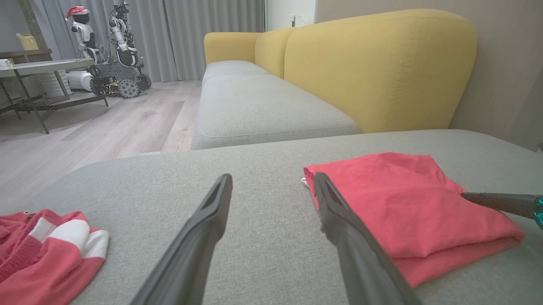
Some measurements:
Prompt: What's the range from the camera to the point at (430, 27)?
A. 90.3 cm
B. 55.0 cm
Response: B. 55.0 cm

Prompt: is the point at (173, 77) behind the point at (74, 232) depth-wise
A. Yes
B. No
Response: A. Yes

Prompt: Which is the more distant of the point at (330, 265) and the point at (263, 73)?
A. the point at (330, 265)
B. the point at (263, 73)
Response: B. the point at (263, 73)

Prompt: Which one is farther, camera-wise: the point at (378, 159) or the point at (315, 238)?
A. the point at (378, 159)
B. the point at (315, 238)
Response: A. the point at (378, 159)

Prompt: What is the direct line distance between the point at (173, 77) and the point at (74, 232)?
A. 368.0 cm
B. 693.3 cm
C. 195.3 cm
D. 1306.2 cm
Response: A. 368.0 cm

